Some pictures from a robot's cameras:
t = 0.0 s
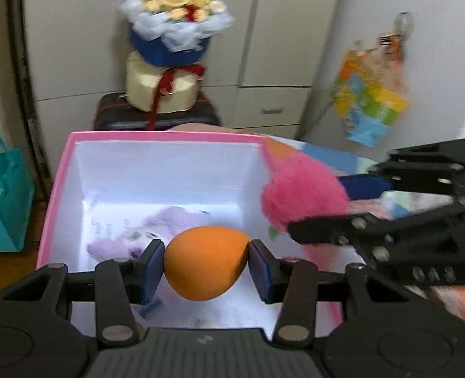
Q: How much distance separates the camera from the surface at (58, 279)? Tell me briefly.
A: The surface at (58, 279) sits 79 mm from the camera.
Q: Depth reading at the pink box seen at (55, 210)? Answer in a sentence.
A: Measured from the camera, the pink box seen at (55, 210) is 202 mm away.
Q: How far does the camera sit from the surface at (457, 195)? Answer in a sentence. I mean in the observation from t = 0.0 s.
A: From the lens, the surface at (457, 195) is about 145 mm away.
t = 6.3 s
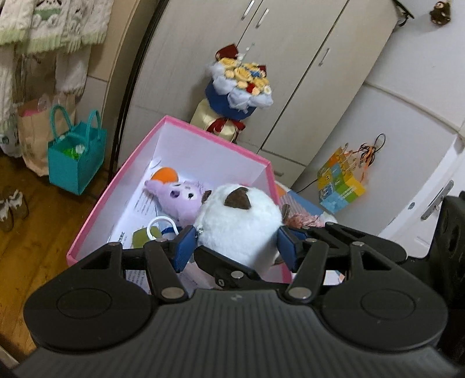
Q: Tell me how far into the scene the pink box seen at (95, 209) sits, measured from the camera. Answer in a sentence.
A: The pink box seen at (95, 209) has a depth from the camera of 155 mm.
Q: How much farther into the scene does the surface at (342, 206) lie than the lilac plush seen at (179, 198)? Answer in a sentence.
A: From the camera, the surface at (342, 206) is more distant than the lilac plush seen at (179, 198) by 577 mm.
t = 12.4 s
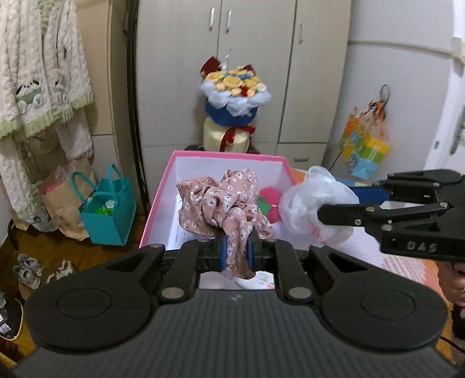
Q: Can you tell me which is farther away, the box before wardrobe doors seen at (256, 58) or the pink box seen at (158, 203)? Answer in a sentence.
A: Out of the box before wardrobe doors seen at (256, 58) and the pink box seen at (158, 203), the one further from the camera is the box before wardrobe doors.
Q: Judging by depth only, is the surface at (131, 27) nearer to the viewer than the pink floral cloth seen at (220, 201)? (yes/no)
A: No
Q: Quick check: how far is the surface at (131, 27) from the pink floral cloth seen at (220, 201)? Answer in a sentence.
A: Between the surface at (131, 27) and the pink floral cloth seen at (220, 201), the distance is 1085 mm.
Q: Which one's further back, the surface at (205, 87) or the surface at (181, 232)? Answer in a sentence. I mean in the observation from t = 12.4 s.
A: As for the surface at (205, 87) and the surface at (181, 232), the farther away is the surface at (205, 87).
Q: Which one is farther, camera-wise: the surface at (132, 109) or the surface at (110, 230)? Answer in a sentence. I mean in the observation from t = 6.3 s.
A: Depth comparison of the surface at (132, 109) and the surface at (110, 230): the farther is the surface at (132, 109).
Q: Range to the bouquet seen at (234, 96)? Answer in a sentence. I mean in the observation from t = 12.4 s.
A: The distance from the camera to the bouquet seen at (234, 96) is 679 mm.
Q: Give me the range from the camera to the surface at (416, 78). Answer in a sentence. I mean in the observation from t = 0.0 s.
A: Relative to the camera, the surface at (416, 78) sits at a depth of 704 mm.
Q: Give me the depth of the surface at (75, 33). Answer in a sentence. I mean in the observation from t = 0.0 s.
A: The image puts the surface at (75, 33) at a depth of 669 mm.
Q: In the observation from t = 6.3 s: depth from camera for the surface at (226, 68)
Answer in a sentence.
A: From where the picture was taken, the surface at (226, 68) is about 647 mm away.
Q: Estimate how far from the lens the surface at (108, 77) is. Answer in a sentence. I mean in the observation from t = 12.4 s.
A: Relative to the camera, the surface at (108, 77) sits at a depth of 829 mm.
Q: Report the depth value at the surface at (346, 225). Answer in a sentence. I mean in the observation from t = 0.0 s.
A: The distance from the camera to the surface at (346, 225) is 147 mm.
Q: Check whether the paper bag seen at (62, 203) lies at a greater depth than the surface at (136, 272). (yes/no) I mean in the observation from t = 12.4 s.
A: Yes
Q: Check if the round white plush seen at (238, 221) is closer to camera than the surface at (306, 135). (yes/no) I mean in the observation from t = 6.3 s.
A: Yes
